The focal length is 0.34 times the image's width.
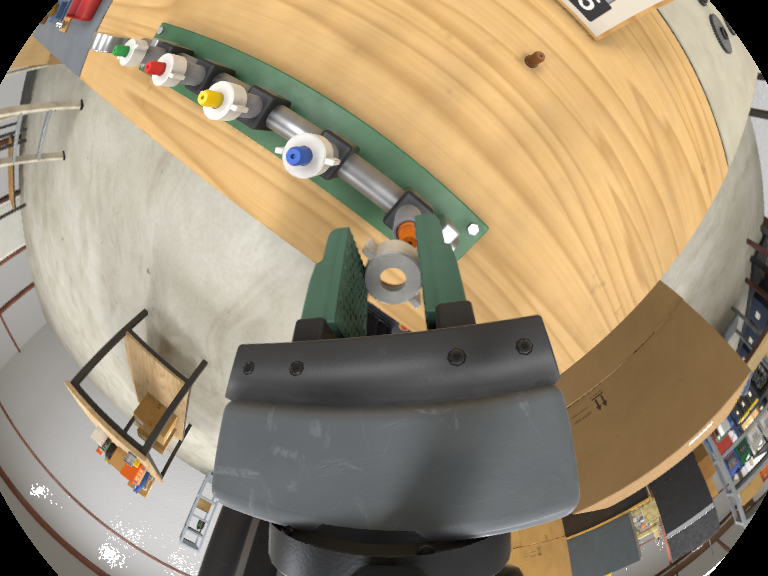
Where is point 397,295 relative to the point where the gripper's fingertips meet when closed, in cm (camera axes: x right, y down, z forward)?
(0.4, 2.3, 0.3)

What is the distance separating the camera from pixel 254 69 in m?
0.184

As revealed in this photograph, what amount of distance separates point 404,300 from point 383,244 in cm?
3.1

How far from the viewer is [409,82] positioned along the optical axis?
19.5 cm

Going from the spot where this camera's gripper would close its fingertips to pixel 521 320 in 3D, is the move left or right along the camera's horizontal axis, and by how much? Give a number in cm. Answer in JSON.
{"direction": "right", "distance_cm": 3.4}

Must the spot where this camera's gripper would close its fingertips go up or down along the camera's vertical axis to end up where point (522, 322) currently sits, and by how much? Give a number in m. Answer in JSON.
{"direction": "down", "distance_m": 0.028}

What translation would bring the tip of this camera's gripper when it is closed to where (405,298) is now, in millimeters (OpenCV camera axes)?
(8, 24, 4)

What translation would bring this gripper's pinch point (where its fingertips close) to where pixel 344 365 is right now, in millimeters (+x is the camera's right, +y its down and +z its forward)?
(-13, 39, -64)

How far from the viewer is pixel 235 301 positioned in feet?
4.618

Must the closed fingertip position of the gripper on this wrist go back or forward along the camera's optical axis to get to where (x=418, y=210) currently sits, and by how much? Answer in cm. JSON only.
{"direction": "forward", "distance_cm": 6.8}

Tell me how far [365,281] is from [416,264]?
2.7cm

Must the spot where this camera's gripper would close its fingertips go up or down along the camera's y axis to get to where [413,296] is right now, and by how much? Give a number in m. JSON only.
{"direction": "down", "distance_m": 0.023}

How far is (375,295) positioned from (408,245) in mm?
31

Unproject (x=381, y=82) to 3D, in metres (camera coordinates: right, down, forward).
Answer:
(-0.002, -0.197, 0.197)

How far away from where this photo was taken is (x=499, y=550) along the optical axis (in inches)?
1.29

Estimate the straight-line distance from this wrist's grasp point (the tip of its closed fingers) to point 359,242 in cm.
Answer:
15.6

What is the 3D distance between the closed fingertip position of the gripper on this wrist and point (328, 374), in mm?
79

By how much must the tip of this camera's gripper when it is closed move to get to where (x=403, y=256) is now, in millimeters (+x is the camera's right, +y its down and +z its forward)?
(7, 4, -7)

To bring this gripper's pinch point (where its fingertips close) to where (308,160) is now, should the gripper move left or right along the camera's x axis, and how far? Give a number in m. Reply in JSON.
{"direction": "left", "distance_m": 0.048}

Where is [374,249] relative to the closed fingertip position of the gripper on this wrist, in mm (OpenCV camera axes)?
(-7, 0, -2)
